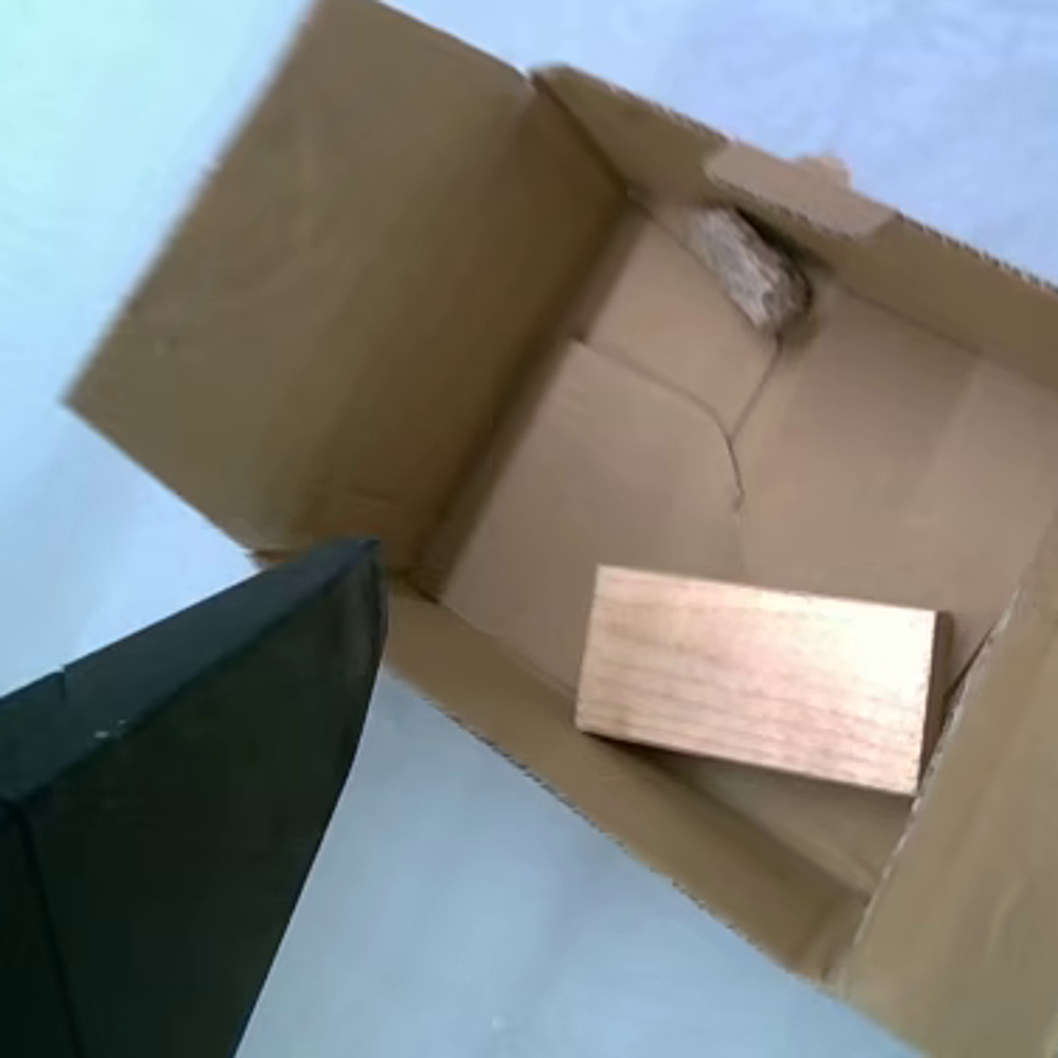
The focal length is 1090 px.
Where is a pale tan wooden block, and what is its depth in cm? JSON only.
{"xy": [814, 685], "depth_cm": 37.2}
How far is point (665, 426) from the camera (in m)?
0.452
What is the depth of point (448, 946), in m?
0.433
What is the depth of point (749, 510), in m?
0.434
